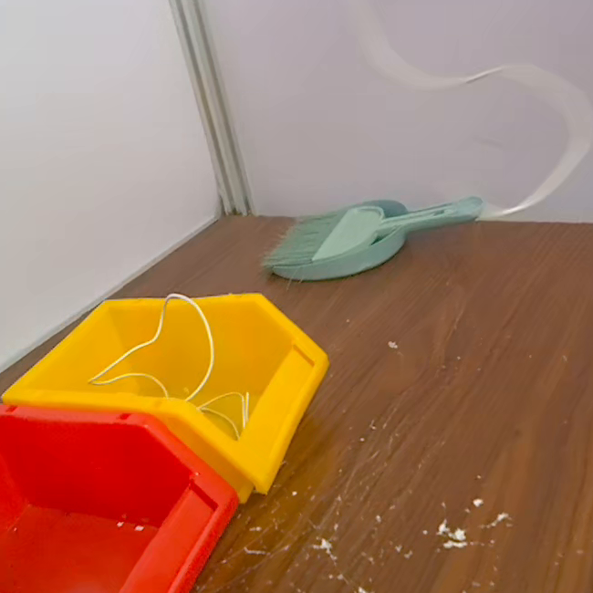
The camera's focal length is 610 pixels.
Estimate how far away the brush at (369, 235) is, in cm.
58.6
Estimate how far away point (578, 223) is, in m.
0.559
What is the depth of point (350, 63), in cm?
67.0
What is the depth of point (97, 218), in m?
0.729
